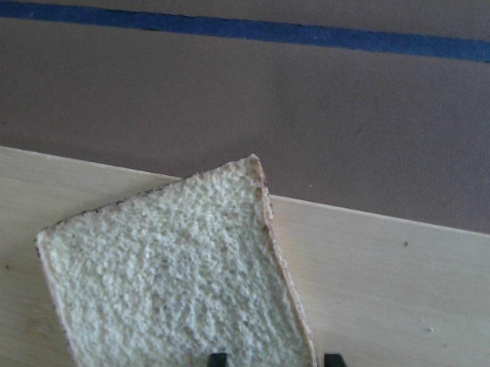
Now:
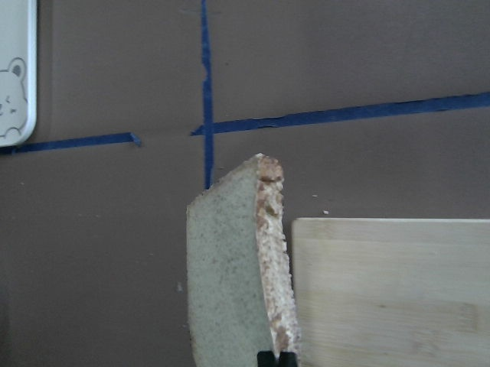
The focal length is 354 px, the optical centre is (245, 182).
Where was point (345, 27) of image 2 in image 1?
out of view
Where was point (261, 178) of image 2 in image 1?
moved
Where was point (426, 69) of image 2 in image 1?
out of view
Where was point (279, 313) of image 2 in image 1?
moved
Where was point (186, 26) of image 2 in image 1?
out of view
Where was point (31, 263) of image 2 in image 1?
out of view
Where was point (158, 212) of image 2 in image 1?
out of view
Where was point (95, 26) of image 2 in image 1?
out of view
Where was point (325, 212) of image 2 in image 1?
out of view
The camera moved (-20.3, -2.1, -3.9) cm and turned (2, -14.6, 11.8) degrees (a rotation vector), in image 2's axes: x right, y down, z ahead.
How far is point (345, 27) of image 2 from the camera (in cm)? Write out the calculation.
Match in image 1: out of view, so can't triangulate
Estimated depth ≈ 29.7 cm
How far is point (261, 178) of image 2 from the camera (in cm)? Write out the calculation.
Match in image 1: it moved, so can't triangulate
Estimated depth ≈ 15.3 cm
